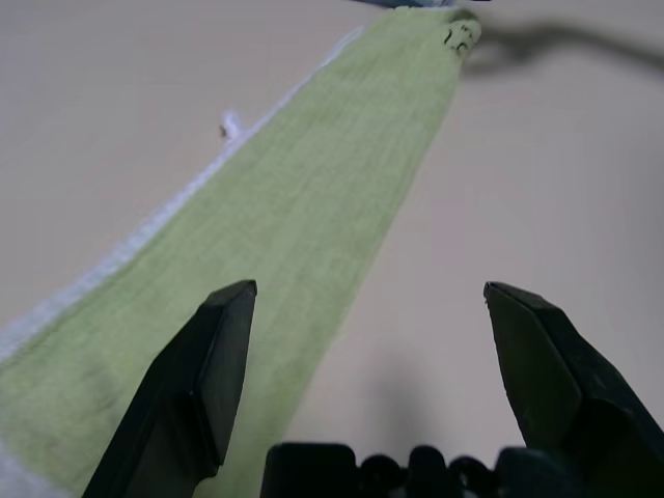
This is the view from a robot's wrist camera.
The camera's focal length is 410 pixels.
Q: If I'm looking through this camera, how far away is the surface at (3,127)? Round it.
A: 25 cm
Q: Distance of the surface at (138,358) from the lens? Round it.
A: 17 cm
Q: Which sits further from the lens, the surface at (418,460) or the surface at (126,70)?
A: the surface at (126,70)
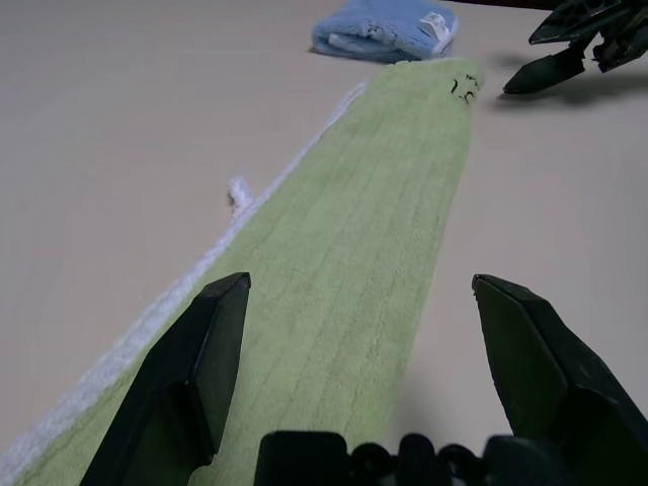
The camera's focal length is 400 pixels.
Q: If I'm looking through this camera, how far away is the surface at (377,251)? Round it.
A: 21 cm
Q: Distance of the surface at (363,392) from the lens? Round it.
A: 16 cm
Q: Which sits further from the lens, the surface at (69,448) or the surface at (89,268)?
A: the surface at (89,268)
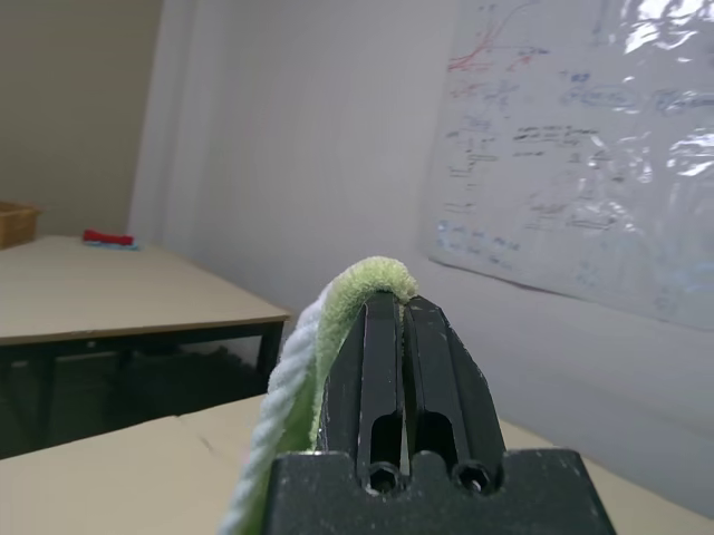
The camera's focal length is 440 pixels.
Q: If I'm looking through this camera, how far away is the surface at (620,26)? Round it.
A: 119 cm
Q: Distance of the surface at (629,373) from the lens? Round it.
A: 115 cm
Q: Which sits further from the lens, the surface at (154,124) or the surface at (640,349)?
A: the surface at (154,124)
